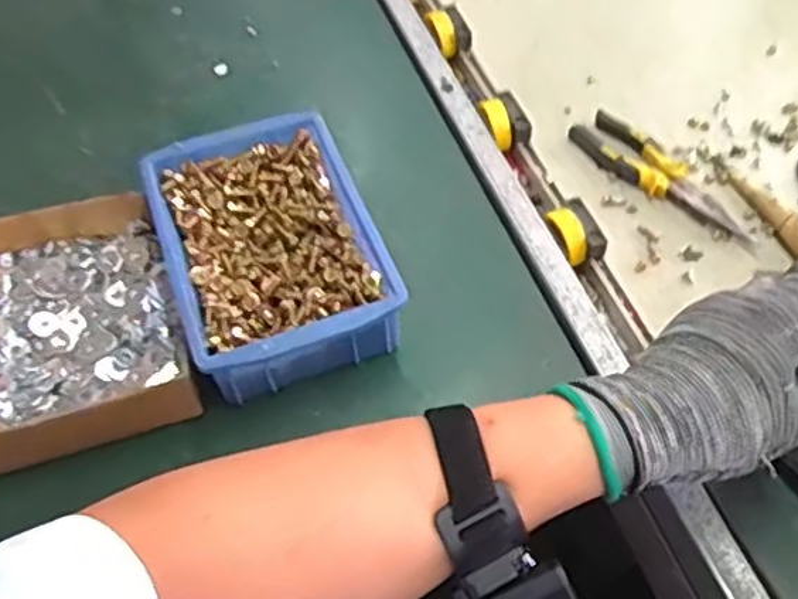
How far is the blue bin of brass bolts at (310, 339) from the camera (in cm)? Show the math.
Edge pixels: (229, 128), (314, 376)
Real size parallel to the image plane ≈ 18.2 cm
Apparent size = √((314 − 229)² + (376 − 128)²) = 262 px
Focal length ≈ 830 px
Depth = focal length × real size / apparent size = 830 × 18.2 / 262 = 57.7 cm
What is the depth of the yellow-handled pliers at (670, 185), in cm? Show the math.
Edge pixels: (567, 134), (752, 238)
Real size parallel to the image plane ≈ 19.3 cm
Apparent size = √((752 − 567)² + (238 − 134)²) = 212 px
Depth = focal length × real size / apparent size = 830 × 19.3 / 212 = 75.6 cm
